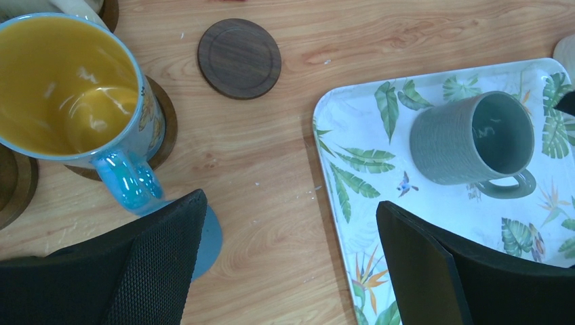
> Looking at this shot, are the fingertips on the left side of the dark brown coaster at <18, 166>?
no
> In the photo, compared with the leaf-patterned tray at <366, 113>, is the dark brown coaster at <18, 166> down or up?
down
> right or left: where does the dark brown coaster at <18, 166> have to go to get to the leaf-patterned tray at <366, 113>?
right
